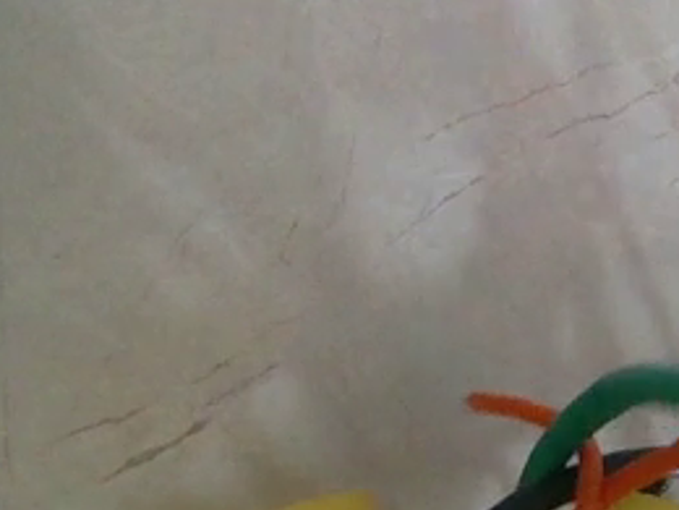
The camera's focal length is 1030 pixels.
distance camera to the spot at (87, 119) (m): 0.091
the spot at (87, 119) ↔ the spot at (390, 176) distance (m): 0.029
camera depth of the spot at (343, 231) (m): 0.100
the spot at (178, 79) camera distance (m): 0.093
